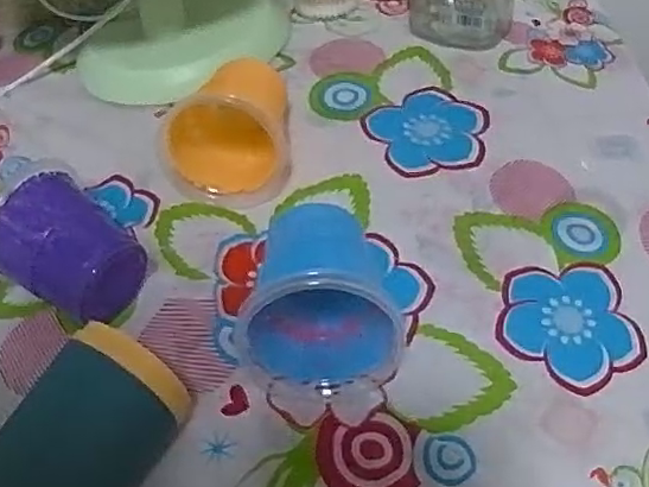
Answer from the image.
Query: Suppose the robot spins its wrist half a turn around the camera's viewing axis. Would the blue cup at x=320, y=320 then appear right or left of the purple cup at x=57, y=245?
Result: left
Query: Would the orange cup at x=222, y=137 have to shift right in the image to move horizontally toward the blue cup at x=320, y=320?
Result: yes
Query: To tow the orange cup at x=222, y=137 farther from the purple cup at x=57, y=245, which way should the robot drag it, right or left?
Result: right
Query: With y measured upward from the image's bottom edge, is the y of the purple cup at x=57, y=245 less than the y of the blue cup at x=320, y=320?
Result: no
